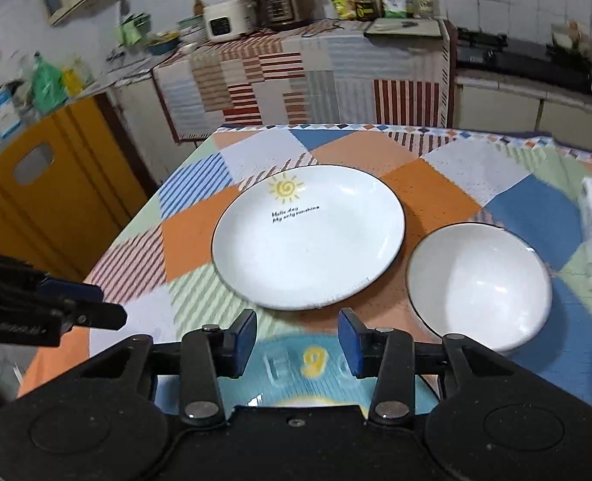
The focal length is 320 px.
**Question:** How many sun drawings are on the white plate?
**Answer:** One

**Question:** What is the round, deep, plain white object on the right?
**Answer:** A bowl

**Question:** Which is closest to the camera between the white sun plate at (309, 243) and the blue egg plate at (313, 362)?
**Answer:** the blue egg plate

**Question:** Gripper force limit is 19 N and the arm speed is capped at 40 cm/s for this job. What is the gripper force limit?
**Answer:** 19 N

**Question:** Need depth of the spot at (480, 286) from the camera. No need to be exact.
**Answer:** 25 centimeters

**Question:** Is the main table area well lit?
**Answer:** Yes, clearly lit

